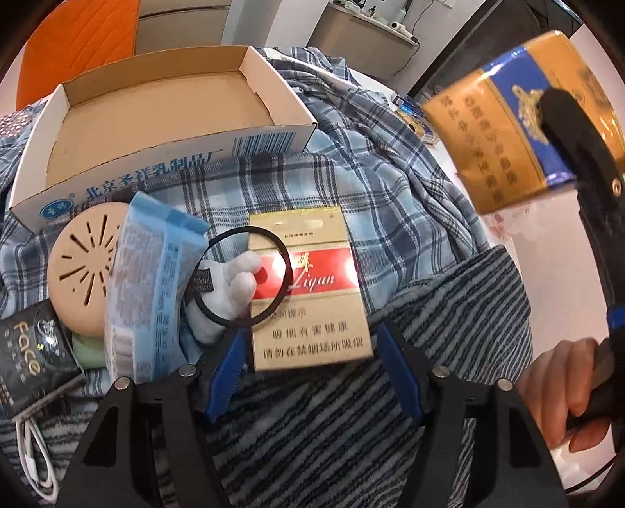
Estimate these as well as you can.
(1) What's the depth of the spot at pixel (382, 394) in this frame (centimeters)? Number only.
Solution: 11.1
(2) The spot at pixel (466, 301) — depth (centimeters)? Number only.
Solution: 14.7
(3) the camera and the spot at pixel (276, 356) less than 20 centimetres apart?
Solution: yes
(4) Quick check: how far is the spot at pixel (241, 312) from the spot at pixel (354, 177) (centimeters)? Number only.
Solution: 14.8
